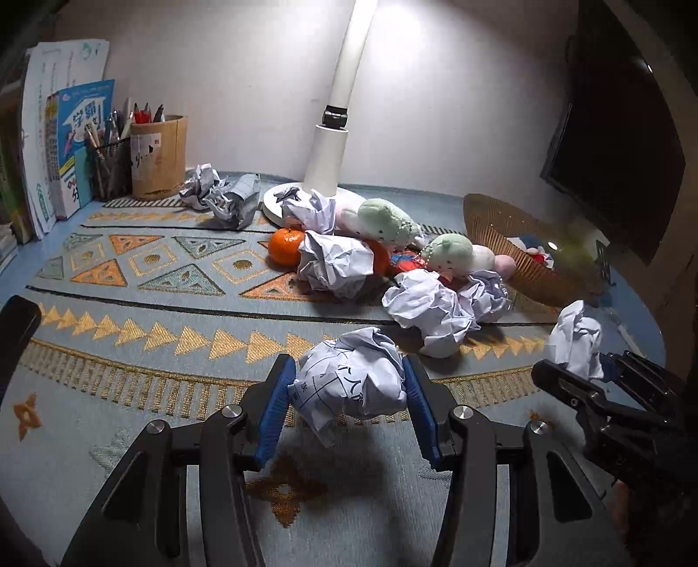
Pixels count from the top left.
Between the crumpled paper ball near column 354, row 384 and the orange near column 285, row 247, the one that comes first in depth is the crumpled paper ball.
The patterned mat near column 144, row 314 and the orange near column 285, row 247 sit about 138 mm from each other.
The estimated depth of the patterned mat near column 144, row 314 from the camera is 169 mm.
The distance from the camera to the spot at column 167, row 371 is 142 mm.
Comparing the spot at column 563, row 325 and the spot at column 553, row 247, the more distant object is the spot at column 553, row 247.
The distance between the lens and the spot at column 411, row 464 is 133 mm.
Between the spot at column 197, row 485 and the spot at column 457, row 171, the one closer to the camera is the spot at column 197, row 485.
